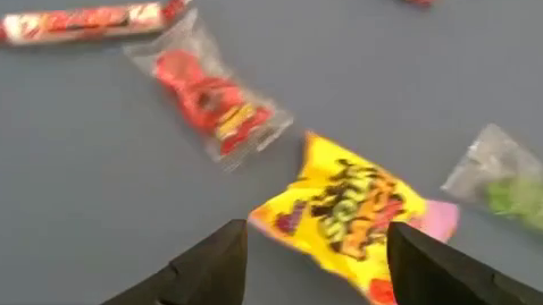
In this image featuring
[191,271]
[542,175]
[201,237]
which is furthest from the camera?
[542,175]

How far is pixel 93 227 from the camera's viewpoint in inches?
5.78

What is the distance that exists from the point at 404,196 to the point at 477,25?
0.398 feet

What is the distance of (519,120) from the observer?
7.34 inches

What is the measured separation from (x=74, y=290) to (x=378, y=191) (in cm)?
12.3

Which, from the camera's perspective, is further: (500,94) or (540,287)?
(500,94)

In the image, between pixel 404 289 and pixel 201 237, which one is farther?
pixel 201 237

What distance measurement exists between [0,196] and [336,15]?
0.172 m

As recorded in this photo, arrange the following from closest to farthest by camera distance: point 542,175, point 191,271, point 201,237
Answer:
point 191,271
point 201,237
point 542,175

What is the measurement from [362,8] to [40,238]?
183mm

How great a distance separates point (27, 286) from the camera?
0.138 m

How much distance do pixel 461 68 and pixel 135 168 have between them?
169mm

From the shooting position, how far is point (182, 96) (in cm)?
16.2

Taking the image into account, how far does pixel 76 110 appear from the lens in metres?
0.161

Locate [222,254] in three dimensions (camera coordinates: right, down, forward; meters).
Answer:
(-0.011, 0.022, 0.079)

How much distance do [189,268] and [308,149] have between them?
0.091m

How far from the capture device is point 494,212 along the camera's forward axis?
16.7cm

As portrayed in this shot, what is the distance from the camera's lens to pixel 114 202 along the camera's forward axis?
0.151 m

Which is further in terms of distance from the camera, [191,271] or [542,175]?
[542,175]

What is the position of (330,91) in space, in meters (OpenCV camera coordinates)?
(0.028, -0.029, 0.178)

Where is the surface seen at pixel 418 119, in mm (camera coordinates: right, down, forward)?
(73, -16, 179)

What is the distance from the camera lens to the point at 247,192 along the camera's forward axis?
0.519 ft

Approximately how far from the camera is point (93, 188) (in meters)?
0.152
